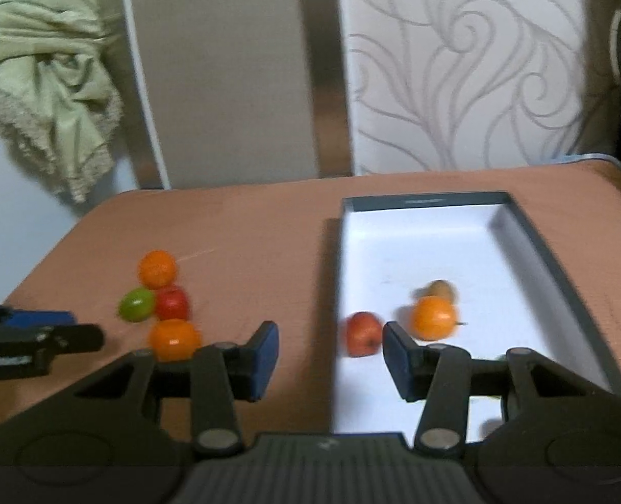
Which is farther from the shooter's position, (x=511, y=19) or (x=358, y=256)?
(x=511, y=19)

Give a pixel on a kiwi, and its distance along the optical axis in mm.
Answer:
(442, 289), 273 mm

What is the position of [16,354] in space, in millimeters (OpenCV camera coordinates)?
(-146, 52, 140)

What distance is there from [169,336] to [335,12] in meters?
0.46

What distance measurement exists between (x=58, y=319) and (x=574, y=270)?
1.443 feet

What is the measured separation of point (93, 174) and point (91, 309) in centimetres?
32.3

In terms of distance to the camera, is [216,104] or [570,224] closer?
[570,224]

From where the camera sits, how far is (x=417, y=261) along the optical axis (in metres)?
0.34

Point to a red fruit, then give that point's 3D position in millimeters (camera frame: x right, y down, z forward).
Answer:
[363, 333], at (34, 54, 245)

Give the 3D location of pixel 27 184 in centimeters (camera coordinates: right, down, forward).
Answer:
(-53.3, -12.1, 55.6)

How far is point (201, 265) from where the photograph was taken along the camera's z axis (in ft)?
1.25

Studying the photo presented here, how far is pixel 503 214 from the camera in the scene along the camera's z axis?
35.5cm

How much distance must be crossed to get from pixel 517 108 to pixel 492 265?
38.4 cm

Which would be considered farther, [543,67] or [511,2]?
[543,67]

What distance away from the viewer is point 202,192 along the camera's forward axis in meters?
0.54

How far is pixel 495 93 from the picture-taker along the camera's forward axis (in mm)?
533

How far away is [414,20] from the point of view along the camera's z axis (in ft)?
1.60

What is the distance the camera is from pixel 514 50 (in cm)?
48.5

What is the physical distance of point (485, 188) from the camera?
0.45 m
